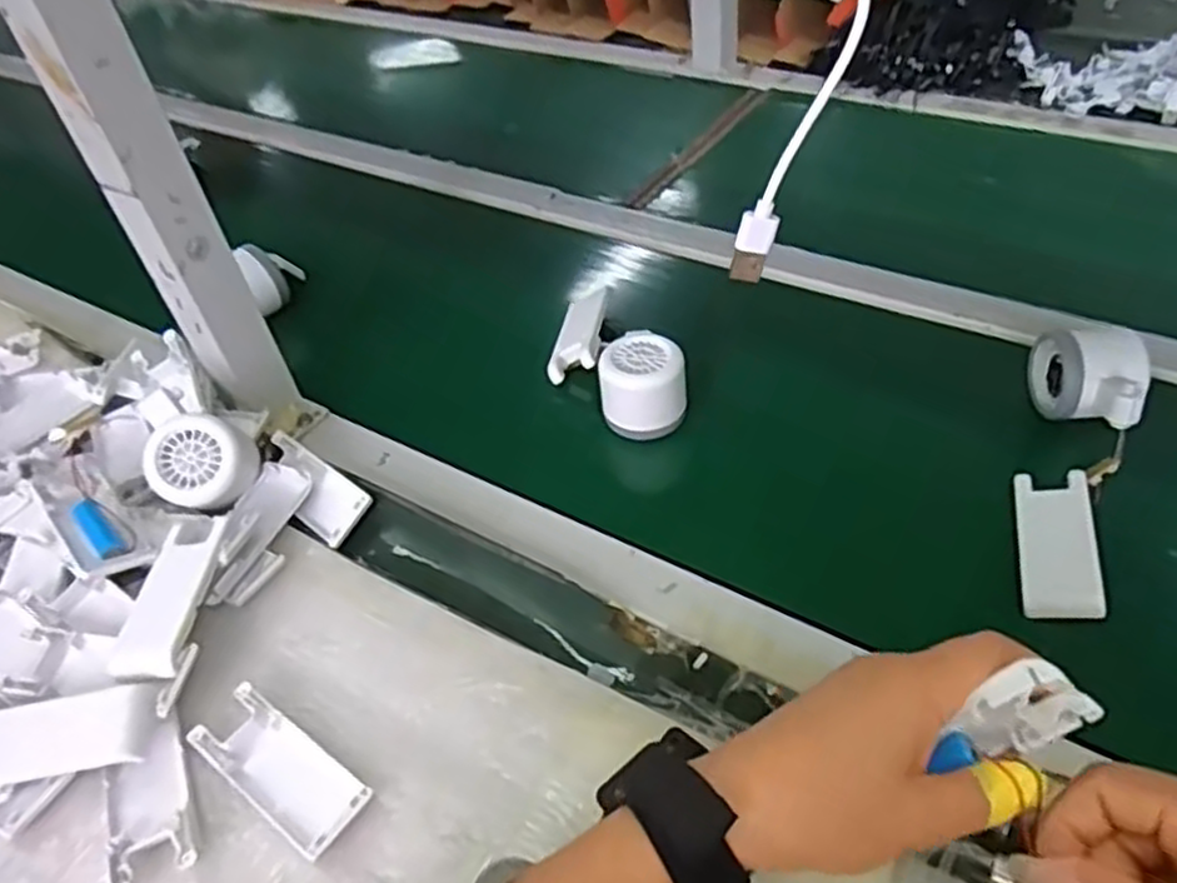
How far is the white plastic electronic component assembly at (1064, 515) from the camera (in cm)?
51.3
